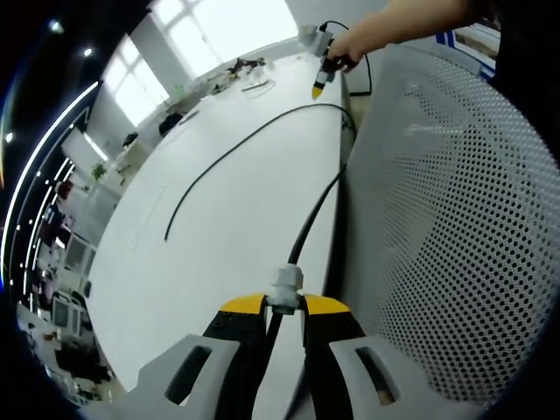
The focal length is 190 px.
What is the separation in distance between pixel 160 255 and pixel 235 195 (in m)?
0.246

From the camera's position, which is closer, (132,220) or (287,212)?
(287,212)

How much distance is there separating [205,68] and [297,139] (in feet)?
8.623

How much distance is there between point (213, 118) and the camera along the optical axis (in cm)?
77.4

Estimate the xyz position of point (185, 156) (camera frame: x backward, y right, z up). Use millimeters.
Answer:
(-635, -379, 217)

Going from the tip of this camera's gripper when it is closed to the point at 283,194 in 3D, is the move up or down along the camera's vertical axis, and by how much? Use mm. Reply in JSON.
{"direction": "up", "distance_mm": 89}

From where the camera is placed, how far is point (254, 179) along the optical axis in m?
0.389

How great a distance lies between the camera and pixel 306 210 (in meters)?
0.300

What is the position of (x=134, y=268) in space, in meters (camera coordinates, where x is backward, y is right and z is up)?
(-0.394, -0.433, -0.166)

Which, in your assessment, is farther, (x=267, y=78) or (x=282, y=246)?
(x=267, y=78)

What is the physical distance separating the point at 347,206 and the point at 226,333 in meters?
0.253

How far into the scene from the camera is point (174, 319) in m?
0.265

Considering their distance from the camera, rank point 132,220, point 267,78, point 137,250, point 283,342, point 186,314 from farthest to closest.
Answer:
1. point 267,78
2. point 132,220
3. point 137,250
4. point 186,314
5. point 283,342

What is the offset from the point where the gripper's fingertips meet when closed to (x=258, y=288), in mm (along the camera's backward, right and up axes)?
(-138, -39, -55)

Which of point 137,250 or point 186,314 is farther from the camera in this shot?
point 137,250

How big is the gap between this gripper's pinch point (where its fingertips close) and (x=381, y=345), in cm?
7.5

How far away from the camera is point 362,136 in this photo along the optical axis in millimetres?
235

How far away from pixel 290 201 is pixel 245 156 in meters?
0.215

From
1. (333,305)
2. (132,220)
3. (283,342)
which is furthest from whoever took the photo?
(132,220)

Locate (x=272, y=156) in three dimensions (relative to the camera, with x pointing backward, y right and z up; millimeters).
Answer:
(-414, -23, 127)

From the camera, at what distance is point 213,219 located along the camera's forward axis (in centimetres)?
37.0

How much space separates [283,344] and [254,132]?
0.527 metres

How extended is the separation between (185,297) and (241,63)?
183.8cm

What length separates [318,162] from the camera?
1.155 feet

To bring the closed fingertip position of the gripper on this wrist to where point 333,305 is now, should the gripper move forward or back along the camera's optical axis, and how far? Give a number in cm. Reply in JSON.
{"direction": "back", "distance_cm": 2.7}

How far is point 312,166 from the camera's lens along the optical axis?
350 millimetres

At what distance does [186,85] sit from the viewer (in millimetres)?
2080
